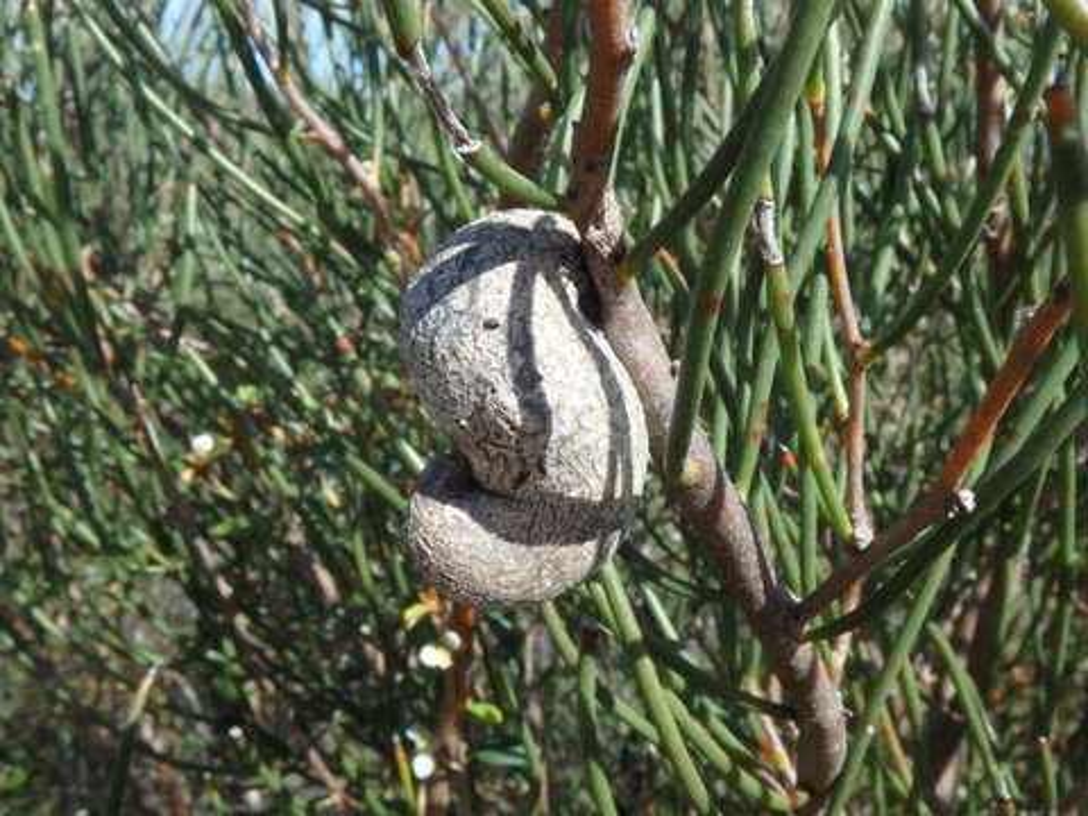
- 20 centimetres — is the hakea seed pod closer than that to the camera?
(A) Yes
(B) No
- (A) Yes
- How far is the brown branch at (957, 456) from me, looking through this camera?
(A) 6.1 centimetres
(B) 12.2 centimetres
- (B) 12.2 centimetres
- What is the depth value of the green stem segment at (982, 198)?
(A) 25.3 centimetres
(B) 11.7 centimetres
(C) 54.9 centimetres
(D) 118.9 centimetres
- (B) 11.7 centimetres
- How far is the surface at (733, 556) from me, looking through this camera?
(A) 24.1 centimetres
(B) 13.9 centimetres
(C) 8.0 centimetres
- (B) 13.9 centimetres
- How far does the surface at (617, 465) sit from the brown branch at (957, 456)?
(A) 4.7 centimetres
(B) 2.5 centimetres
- (B) 2.5 centimetres
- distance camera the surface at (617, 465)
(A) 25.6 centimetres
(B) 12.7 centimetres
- (B) 12.7 centimetres
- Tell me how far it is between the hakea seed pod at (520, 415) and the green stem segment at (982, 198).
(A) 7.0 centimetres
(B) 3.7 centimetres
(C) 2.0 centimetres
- (B) 3.7 centimetres
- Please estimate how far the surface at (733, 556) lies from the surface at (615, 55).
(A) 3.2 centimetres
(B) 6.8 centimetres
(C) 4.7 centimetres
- (C) 4.7 centimetres
